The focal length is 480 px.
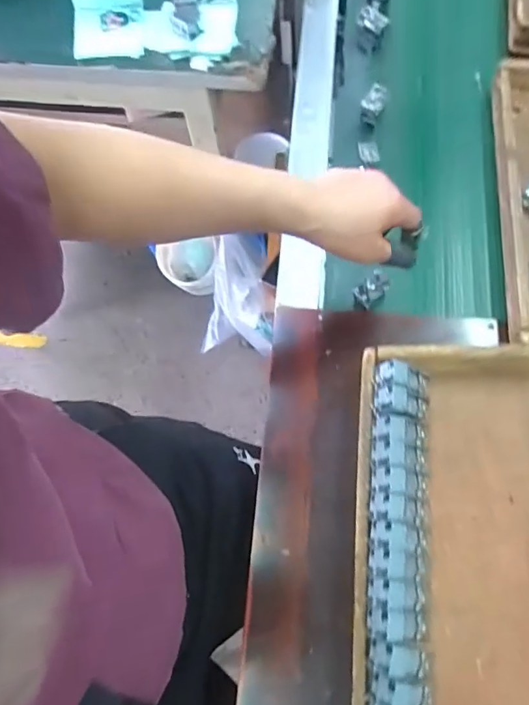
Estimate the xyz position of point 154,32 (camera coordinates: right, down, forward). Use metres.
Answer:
(-0.139, -0.408, 0.729)

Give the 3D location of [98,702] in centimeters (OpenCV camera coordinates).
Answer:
(-10.9, 23.1, 29.0)

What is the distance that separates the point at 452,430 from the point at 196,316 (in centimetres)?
99.3

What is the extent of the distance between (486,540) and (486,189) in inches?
18.26

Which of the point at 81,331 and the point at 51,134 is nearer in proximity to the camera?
the point at 51,134

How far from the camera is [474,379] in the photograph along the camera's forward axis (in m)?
0.466

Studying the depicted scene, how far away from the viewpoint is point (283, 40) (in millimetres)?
1222

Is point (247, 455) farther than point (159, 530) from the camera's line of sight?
Yes

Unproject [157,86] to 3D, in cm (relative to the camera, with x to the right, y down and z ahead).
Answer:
(-13.5, -33.9, 71.9)

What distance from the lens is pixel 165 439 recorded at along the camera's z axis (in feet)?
1.643

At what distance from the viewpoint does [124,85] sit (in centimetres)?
71.8

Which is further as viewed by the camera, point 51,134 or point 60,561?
point 51,134

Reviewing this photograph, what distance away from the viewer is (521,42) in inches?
26.42

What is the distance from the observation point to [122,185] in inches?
14.62

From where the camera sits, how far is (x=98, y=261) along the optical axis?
1.463 m

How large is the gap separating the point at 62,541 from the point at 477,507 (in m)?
0.354

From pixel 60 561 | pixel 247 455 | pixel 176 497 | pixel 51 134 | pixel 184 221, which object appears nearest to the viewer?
pixel 60 561

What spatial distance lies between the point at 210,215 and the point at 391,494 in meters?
0.271

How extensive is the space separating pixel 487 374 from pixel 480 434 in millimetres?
62

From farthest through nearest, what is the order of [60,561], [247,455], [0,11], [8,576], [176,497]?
[0,11] → [247,455] → [176,497] → [60,561] → [8,576]

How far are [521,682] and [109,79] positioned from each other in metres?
0.835

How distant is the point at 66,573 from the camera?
0.232 m

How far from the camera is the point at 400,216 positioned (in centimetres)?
45.2
